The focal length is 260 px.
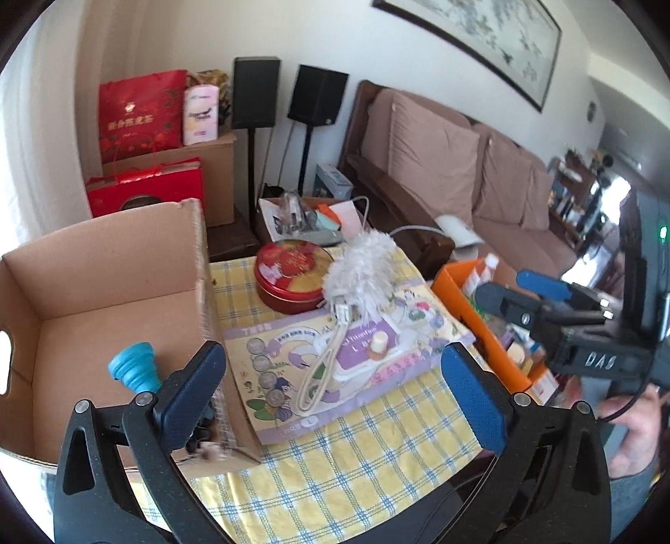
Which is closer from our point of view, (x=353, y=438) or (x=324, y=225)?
(x=353, y=438)

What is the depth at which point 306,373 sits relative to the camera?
0.27 meters

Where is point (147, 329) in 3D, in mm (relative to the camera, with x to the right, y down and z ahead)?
(-240, 78, 265)

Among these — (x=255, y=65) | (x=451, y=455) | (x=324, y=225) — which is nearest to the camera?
(x=451, y=455)

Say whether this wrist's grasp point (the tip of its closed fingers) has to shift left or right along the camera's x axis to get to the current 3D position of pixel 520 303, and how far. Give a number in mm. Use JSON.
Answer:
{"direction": "right", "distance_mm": 104}

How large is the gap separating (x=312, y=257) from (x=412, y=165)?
0.75 meters

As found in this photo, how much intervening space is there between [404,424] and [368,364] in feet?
0.29

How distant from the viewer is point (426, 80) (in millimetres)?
962

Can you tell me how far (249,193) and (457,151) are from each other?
0.93 metres

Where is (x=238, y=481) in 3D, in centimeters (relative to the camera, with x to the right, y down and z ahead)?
(-9.0, 20.5, 17.3)

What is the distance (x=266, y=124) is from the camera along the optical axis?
0.68 m

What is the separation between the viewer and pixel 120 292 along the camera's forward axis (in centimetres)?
26.5

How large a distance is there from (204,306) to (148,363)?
0.14 metres

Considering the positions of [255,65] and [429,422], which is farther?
[255,65]

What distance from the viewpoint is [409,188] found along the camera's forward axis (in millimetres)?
923

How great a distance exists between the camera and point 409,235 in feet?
2.21

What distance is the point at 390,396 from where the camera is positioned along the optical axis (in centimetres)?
27.7

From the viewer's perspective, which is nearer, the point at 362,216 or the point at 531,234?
the point at 362,216

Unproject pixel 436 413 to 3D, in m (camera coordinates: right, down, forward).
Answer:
(0.131, 0.180, 0.265)

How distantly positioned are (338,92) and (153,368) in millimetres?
962

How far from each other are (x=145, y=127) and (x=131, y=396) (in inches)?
22.61

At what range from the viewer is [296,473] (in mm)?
193

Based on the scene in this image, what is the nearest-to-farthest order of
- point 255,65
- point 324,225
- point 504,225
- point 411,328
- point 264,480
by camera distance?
1. point 264,480
2. point 411,328
3. point 255,65
4. point 324,225
5. point 504,225

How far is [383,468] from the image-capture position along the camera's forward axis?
0.676 feet

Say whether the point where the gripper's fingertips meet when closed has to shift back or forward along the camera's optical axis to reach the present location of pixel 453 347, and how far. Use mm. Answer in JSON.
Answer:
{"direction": "back", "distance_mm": 37}

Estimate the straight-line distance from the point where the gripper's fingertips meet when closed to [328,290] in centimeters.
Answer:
17.5

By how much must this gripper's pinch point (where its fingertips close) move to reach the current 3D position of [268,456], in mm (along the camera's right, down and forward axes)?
(-63, 153, 71)
